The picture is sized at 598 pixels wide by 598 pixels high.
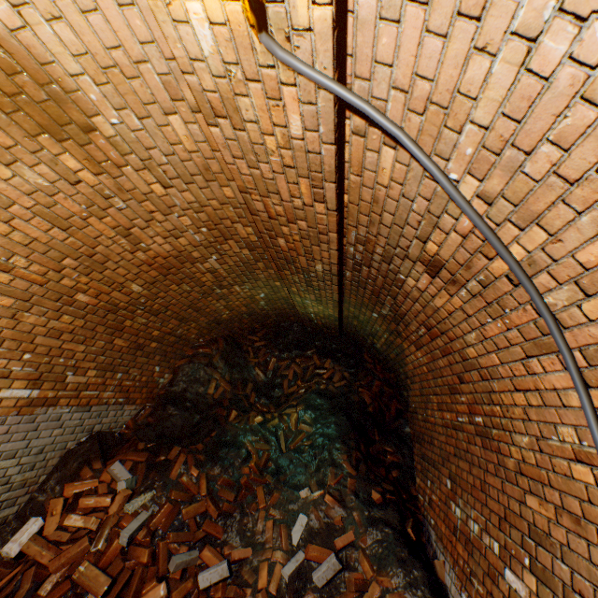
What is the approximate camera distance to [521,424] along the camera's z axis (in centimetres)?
201

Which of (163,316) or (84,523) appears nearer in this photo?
(84,523)

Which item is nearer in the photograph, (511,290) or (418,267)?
(511,290)

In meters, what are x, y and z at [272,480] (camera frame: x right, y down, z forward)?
(-0.37, 2.53, 4.16)

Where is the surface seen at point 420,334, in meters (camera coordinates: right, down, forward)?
(1.32, 0.38, 3.25)

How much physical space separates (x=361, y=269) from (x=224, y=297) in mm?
2549

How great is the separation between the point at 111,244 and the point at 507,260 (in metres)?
3.19

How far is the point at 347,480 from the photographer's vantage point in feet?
13.0

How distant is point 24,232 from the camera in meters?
2.34

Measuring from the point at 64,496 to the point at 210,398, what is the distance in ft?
8.14

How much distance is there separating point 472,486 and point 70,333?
14.4 feet

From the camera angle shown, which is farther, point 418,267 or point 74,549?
point 74,549

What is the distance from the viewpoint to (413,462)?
498 centimetres

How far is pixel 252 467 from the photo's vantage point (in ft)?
13.8

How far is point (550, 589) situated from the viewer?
1.73 metres

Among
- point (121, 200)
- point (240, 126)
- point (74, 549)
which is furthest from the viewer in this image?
point (74, 549)

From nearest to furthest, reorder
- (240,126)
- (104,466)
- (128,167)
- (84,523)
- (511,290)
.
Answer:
(511,290) < (240,126) < (128,167) < (84,523) < (104,466)

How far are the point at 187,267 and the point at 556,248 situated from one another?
3.52 meters

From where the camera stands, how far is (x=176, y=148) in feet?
7.07

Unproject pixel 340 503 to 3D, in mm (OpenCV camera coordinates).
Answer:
(520, 2551, 3736)

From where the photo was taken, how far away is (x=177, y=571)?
10.6 feet

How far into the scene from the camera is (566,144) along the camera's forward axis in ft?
3.30

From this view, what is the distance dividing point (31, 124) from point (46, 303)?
1723mm
